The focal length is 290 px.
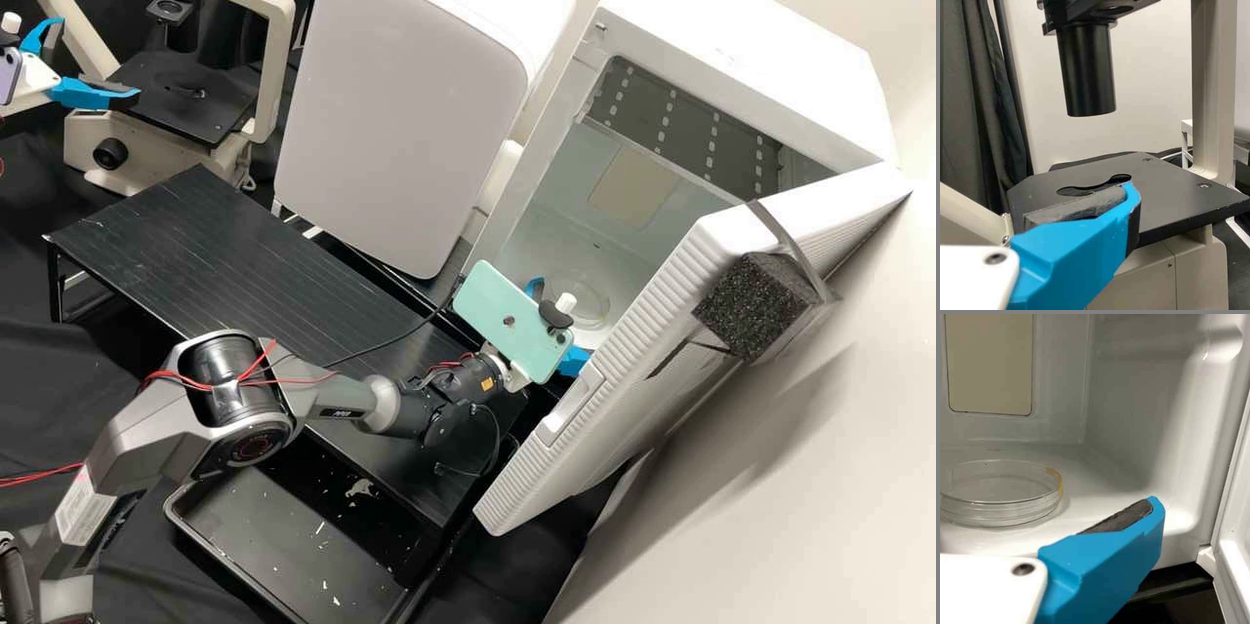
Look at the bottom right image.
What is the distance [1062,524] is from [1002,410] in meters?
0.234

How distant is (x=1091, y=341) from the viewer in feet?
1.339

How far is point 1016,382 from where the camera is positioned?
391mm

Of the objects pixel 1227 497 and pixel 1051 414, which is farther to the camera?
pixel 1051 414

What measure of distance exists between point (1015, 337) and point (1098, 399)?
12.9cm

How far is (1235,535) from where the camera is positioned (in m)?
0.215

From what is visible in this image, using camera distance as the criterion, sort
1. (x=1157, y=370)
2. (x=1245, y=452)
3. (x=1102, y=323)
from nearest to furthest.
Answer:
1. (x=1245, y=452)
2. (x=1157, y=370)
3. (x=1102, y=323)

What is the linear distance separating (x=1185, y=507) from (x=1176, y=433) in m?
0.067

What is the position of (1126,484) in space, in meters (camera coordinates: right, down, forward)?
(0.033, 0.017, 0.310)

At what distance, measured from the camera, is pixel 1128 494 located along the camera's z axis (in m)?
0.287

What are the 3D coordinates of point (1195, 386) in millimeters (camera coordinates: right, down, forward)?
(84, -69, 238)

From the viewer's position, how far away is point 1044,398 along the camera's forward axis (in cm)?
40.8

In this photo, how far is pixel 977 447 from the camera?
0.391 metres

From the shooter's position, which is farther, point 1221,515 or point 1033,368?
point 1033,368

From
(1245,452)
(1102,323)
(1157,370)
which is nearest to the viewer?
(1245,452)

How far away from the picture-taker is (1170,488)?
0.267 meters

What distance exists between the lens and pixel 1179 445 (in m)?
0.257

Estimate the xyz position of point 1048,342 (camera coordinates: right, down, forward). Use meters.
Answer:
(-0.060, -0.165, 0.387)

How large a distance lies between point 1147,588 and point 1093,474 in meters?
0.144

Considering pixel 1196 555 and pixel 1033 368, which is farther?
pixel 1033 368

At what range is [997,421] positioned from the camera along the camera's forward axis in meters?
0.399

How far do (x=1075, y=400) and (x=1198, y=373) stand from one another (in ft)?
0.718

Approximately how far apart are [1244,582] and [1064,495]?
0.525ft
